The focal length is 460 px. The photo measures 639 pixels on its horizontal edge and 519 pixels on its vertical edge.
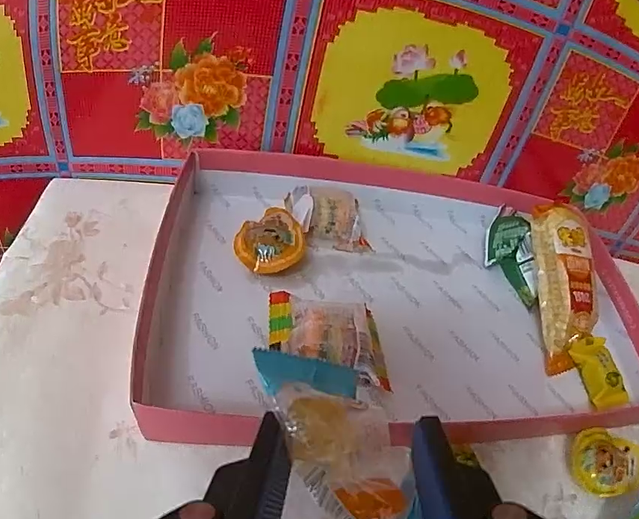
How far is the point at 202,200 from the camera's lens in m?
0.278

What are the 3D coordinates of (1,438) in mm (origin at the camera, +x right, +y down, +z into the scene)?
(-137, 71, 149)

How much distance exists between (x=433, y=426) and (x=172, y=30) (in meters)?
0.231

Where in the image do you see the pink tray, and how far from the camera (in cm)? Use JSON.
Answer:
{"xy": [156, 277], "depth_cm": 19.9}

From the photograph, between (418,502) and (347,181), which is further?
(347,181)

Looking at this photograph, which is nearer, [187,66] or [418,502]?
[418,502]

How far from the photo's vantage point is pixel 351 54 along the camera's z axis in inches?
9.38

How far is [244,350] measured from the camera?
0.207m

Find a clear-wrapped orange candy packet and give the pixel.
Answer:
(343,463)

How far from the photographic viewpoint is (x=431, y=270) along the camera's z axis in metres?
0.269

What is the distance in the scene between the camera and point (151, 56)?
230mm

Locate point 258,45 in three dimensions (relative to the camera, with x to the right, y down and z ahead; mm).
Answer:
(-34, -119, 232)

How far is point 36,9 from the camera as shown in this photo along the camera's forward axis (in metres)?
0.196

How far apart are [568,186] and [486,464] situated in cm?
21.7

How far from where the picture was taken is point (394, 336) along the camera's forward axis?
0.750 feet

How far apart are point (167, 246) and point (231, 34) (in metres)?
0.119

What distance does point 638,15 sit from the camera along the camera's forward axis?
201 millimetres

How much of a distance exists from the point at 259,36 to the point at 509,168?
0.183 metres

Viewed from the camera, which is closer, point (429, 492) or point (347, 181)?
point (429, 492)
